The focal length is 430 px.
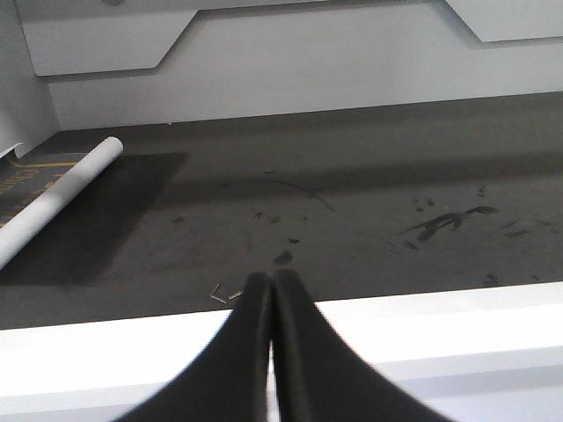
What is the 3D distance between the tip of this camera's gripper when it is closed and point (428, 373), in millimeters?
245

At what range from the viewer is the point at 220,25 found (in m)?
0.934

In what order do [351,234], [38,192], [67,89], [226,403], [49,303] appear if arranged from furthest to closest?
[67,89]
[38,192]
[351,234]
[49,303]
[226,403]

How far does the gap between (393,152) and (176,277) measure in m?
0.449

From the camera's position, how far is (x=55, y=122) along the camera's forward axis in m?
1.010

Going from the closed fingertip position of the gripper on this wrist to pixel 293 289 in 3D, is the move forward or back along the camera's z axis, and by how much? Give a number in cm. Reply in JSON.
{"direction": "back", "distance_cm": 1.8}

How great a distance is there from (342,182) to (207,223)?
21.3 cm

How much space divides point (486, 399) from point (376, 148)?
1.584 feet

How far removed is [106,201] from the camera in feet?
2.050

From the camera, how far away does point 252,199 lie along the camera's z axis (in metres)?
0.596

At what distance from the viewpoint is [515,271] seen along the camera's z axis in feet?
1.338

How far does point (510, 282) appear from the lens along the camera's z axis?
1.291 ft

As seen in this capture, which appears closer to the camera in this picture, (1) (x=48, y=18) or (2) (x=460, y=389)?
(2) (x=460, y=389)

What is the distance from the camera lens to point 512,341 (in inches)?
12.30

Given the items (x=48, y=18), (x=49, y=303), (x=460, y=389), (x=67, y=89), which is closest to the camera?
(x=460, y=389)

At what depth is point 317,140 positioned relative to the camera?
824 millimetres

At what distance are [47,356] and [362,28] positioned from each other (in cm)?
86.9

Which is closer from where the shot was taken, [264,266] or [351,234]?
[264,266]

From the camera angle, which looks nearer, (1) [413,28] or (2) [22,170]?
(2) [22,170]

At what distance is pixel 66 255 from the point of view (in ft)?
1.612

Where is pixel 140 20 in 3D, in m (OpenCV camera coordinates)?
(-0.274, -0.361, 0.910)

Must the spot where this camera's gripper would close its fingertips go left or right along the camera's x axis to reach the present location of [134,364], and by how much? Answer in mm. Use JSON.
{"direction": "left", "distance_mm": 101}

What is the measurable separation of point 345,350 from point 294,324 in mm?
13

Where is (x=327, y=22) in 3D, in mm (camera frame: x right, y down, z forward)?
(122, -371, 942)

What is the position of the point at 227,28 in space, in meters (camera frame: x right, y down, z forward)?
(-0.095, -0.356, 0.939)

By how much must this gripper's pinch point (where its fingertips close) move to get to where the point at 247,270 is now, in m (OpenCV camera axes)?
(-0.024, 0.049, 0.318)

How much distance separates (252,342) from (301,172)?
0.599 m
